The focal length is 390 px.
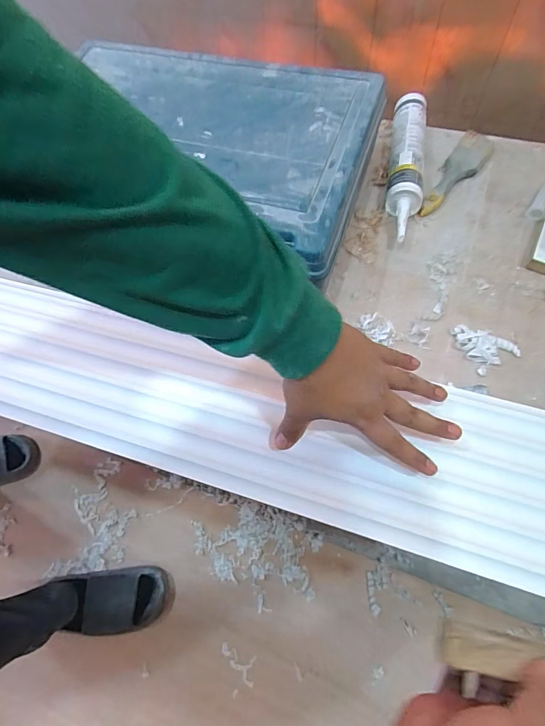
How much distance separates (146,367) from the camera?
46.1cm

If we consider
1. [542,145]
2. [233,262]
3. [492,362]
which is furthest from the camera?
[542,145]

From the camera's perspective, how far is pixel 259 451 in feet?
1.331

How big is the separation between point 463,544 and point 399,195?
1.412 ft

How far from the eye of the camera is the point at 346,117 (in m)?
0.494

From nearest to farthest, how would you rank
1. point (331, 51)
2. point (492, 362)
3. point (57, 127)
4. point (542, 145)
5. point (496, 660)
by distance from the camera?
1. point (57, 127)
2. point (496, 660)
3. point (492, 362)
4. point (542, 145)
5. point (331, 51)

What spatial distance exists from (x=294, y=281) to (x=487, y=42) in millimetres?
621

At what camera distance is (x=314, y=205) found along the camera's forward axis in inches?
16.88

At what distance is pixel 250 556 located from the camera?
855 millimetres

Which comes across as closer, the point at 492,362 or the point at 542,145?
the point at 492,362

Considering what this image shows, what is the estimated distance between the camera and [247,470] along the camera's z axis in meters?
0.398

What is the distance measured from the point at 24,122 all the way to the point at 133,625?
90.5cm

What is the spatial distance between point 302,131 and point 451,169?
0.831 feet

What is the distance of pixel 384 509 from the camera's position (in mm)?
372

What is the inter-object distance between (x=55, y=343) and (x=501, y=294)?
56.5 centimetres

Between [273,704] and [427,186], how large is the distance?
94.9cm

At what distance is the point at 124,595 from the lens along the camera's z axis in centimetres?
80.3

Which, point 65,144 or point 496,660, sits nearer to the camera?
point 65,144

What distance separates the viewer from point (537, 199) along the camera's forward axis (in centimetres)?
55.0

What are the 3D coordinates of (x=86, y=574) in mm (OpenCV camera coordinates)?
(-405, 461, 850)

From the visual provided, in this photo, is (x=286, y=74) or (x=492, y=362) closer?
(x=492, y=362)

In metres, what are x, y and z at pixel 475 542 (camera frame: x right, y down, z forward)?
(0.185, 0.164, 0.356)

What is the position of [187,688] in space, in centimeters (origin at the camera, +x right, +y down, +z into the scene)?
(-16.7, 63.9, 76.3)
